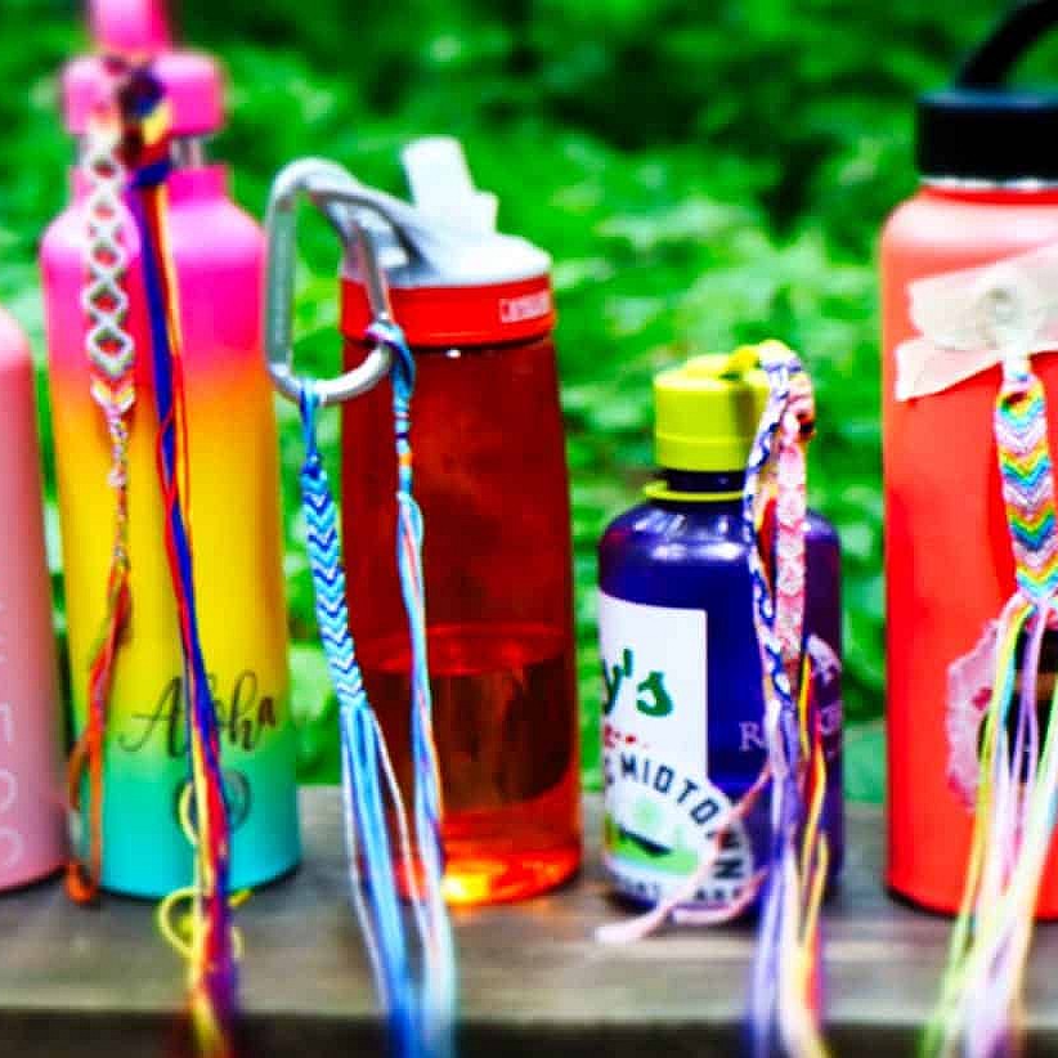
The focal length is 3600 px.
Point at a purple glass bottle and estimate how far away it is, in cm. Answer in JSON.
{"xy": [702, 653], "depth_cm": 116.0}
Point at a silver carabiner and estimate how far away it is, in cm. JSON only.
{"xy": [282, 270], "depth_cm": 114.1}
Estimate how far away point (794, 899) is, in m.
1.16
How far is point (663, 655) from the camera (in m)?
1.16
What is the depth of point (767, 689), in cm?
114.9
